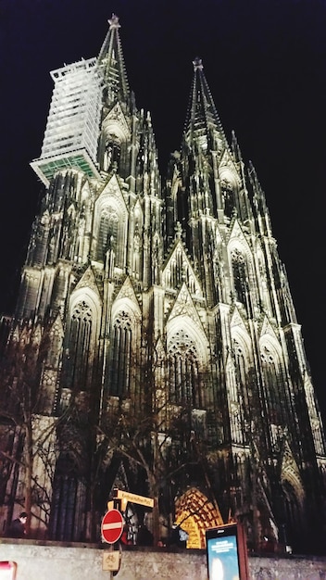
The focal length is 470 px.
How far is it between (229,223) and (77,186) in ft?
38.5

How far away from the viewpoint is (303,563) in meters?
11.5

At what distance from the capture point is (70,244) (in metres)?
26.3

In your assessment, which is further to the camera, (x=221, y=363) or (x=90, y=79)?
(x=90, y=79)

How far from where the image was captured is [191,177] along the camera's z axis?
36.8m

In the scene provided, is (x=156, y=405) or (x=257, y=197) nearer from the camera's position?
(x=156, y=405)

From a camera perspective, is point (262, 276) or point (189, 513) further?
point (262, 276)

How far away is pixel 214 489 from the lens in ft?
73.6

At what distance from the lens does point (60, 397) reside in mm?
21938

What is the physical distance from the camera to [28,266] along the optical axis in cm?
2558

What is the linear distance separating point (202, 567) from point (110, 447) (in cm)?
1079

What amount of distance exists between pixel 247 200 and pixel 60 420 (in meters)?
25.4

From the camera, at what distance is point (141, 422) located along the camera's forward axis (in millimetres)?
20312

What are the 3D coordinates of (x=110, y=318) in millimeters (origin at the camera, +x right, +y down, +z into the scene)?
(-2761, 1490, 25031)

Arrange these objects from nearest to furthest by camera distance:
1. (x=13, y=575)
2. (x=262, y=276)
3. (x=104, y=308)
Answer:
(x=13, y=575) → (x=104, y=308) → (x=262, y=276)

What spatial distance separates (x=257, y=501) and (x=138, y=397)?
288 inches

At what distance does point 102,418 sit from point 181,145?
2807 cm

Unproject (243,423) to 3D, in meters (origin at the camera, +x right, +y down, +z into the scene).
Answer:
(4.04, 6.75, 23.94)

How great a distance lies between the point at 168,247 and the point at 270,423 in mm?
13618

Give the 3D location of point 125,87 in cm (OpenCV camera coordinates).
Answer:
(-329, -1774, 4159)

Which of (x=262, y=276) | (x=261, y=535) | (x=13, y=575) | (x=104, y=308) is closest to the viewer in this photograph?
(x=13, y=575)

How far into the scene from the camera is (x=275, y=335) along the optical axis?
1180 inches

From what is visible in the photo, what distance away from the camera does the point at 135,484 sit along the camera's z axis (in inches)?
830
